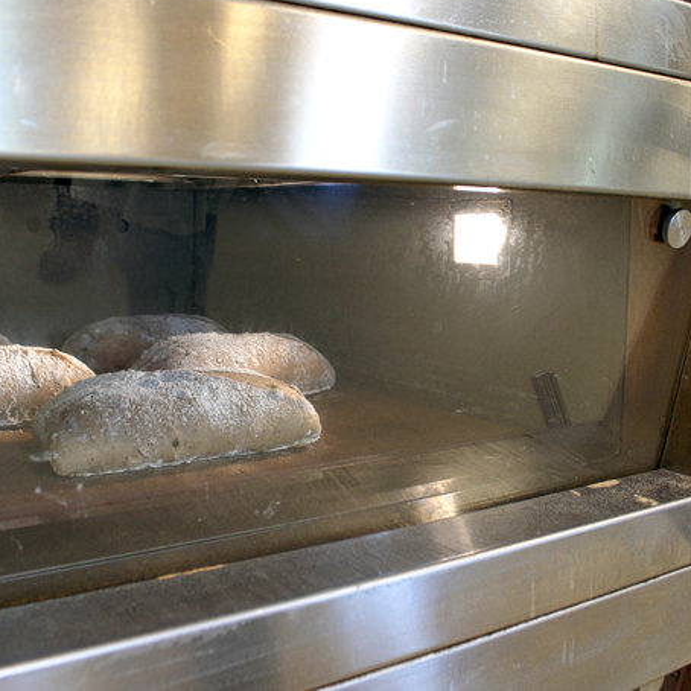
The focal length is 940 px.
1. Depth to the floured bread loaf at (169, 419), please.
approx. 74.5 centimetres
2. How much length does the floured bread loaf at (169, 419) have?
approx. 22.4 centimetres
